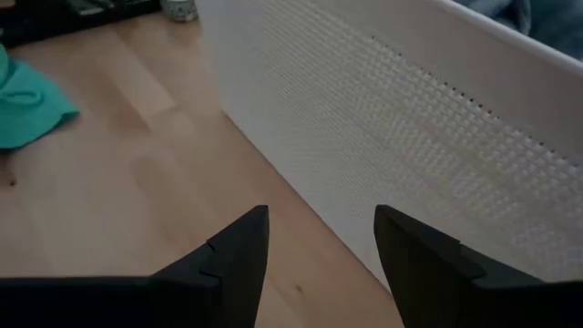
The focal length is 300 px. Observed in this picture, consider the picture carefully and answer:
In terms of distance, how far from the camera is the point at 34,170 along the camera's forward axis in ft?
0.97

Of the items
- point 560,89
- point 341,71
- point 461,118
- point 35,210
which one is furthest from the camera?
point 35,210

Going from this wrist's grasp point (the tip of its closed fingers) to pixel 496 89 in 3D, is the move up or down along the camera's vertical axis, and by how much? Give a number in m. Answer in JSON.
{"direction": "up", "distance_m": 0.045}

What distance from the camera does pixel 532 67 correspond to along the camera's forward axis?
90 mm

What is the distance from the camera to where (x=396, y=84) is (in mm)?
136

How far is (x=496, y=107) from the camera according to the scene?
0.11 meters

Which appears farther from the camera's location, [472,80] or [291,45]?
[291,45]

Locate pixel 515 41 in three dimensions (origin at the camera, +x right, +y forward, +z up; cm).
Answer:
(6.8, 9.0, 3.8)

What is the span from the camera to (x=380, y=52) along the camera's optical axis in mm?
133

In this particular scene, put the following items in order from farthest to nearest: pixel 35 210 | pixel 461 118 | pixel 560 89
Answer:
1. pixel 35 210
2. pixel 461 118
3. pixel 560 89

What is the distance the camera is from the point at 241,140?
1.136ft

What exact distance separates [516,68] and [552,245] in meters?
0.07

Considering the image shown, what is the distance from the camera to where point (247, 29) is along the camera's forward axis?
0.712 ft

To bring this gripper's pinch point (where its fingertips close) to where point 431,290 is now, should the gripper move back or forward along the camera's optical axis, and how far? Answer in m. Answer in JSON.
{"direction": "back", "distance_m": 0.040}

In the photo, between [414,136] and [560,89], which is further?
[414,136]

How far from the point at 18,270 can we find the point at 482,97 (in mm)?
341

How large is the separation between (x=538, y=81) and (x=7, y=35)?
57.9cm

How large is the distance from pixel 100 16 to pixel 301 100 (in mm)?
434

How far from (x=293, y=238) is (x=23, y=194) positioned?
0.859ft

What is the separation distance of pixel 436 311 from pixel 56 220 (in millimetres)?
320

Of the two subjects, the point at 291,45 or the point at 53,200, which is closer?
the point at 291,45

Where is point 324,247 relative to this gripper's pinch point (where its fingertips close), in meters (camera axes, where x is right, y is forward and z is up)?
(0.018, 0.168, -0.058)

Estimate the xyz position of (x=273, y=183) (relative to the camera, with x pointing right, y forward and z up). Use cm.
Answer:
(-2.2, 31.5, -1.9)

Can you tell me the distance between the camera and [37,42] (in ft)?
1.38

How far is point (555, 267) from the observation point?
12.1 cm

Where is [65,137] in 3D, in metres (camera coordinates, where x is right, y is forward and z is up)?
(-0.254, 0.324, 0.032)

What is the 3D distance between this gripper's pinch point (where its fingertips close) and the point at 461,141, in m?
0.07
